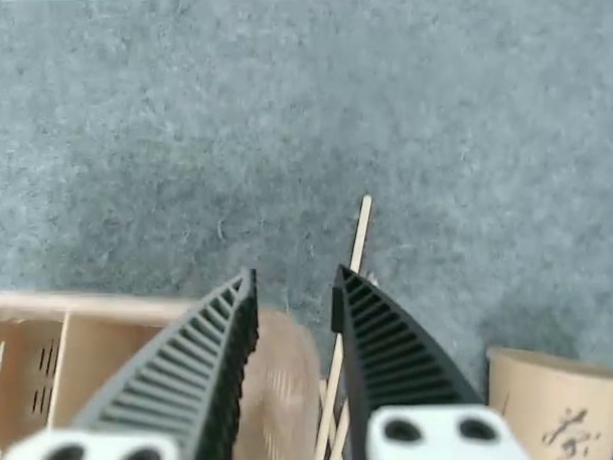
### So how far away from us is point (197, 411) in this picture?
Close to 8.3 centimetres.

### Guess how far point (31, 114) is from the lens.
Depth: 26.1 centimetres.

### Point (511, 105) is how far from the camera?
Looks like 29.1 centimetres.

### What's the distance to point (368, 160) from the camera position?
About 27.2 centimetres.

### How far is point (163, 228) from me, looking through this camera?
The camera is 25.8 centimetres from point (163, 228).

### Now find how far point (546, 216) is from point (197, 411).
That's roughly 26.3 centimetres.

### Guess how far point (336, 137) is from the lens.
That's 27.0 centimetres.

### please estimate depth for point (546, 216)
The camera is 28.3 centimetres from point (546, 216).

